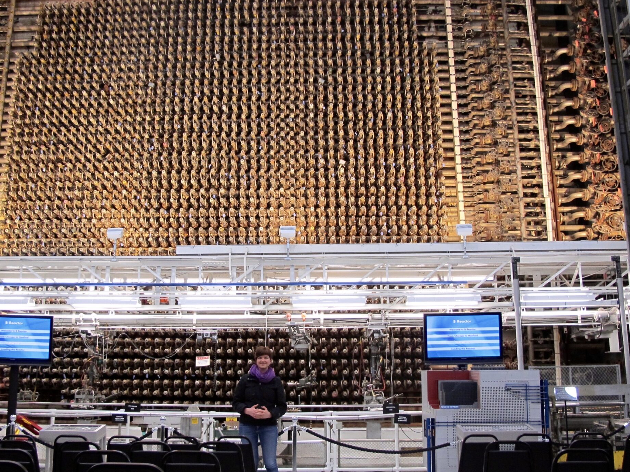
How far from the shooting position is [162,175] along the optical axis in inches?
625

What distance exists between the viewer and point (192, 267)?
11.2 meters

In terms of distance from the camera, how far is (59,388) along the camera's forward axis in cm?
1515

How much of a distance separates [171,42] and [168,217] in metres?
4.44

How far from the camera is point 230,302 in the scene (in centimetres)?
1056

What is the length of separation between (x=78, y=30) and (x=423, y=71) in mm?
8520

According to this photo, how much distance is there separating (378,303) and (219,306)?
326cm

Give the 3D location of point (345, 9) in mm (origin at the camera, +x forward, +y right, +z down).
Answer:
(16750, 724, -5457)

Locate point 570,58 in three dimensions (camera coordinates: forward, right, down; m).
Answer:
(16.85, 6.08, -4.22)

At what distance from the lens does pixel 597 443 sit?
4.87 meters

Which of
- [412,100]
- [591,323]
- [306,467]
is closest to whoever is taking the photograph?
[306,467]

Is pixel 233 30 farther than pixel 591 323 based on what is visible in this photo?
Yes

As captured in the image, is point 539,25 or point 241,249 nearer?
point 241,249

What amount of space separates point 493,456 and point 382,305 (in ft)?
23.8

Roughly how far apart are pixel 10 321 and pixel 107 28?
34.8 feet

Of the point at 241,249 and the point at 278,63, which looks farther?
the point at 278,63

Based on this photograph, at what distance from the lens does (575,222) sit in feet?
52.7

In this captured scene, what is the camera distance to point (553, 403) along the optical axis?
7978mm

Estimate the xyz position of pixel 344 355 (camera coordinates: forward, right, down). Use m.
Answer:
(14.88, 0.61, 2.54)

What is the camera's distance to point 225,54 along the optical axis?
651 inches

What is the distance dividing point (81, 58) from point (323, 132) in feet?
20.6

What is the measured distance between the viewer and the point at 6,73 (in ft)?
55.8

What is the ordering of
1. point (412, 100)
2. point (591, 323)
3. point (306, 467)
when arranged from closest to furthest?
point (306, 467), point (591, 323), point (412, 100)
